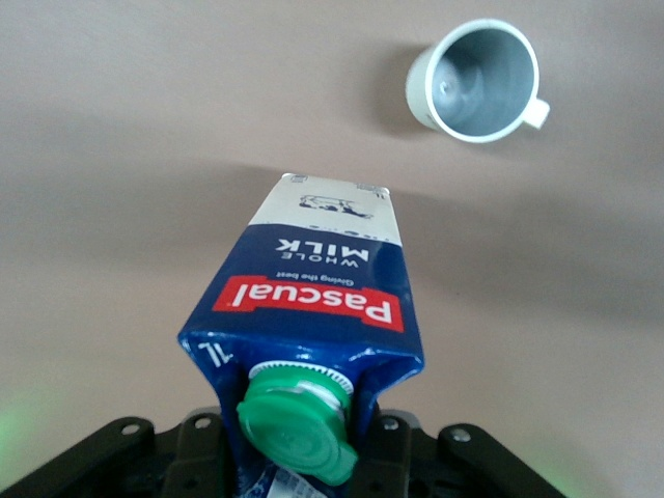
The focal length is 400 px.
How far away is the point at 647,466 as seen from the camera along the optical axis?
0.553 meters

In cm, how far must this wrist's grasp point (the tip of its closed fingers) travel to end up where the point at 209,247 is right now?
30.0

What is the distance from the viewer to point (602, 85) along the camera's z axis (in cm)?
38.1

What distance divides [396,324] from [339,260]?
38 mm

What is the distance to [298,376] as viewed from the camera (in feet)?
0.350

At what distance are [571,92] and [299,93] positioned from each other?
0.855ft

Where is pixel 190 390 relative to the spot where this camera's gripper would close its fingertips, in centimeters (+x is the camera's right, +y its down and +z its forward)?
(-16.8, 10.7, 32.9)

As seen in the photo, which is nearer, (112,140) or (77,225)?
(112,140)

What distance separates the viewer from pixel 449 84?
37.9 cm

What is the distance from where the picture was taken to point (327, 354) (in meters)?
0.106

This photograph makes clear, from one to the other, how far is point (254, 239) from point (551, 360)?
466mm

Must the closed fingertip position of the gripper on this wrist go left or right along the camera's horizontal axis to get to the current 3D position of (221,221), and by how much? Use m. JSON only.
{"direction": "left", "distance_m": 0.108}

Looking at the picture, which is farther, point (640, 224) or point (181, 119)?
point (640, 224)

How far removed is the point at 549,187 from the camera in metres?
0.414

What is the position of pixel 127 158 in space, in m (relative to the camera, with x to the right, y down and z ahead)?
(-0.206, -0.094, 0.395)

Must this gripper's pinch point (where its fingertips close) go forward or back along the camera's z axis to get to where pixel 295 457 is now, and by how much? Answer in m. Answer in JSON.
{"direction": "back", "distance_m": 0.052}

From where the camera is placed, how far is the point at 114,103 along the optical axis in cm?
37.7

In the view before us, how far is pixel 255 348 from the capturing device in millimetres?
106

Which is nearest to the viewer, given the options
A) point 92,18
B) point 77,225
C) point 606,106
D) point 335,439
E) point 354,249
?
point 335,439

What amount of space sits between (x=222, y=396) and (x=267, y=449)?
0.019 m

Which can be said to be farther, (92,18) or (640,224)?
(640,224)

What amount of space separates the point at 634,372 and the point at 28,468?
79.5 centimetres

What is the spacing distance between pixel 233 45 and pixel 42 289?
0.337 meters

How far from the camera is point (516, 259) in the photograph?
44.2 centimetres

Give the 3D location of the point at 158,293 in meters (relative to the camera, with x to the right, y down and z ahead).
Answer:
(-0.197, 0.044, 0.447)

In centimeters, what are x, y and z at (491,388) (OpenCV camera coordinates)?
(19.6, 16.9, 50.2)

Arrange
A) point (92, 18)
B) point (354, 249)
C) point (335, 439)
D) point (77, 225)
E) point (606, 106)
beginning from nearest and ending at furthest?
point (335, 439)
point (354, 249)
point (92, 18)
point (606, 106)
point (77, 225)
